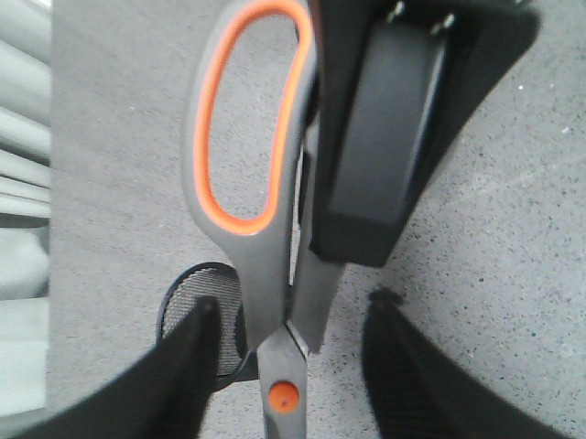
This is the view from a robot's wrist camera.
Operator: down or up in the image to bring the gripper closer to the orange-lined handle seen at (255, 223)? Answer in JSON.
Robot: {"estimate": "up"}
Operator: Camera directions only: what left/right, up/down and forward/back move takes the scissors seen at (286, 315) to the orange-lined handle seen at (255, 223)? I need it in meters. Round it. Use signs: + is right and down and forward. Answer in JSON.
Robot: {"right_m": -0.01, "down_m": -0.03, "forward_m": -0.01}
